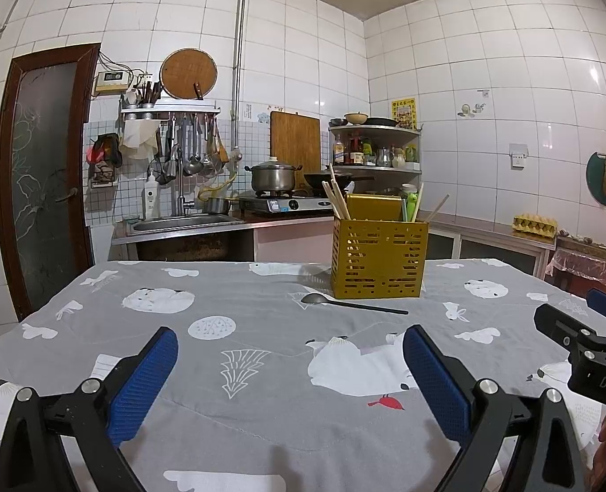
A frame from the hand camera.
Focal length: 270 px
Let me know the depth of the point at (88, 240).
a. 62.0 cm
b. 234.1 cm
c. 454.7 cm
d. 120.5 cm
d
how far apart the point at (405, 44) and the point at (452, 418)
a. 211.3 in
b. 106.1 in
b
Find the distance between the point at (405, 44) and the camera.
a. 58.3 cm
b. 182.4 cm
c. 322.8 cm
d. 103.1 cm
b
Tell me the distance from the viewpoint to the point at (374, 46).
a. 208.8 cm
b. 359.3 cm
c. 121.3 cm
a
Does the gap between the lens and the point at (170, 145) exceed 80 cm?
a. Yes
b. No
a
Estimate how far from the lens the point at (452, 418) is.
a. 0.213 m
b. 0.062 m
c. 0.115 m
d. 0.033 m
b
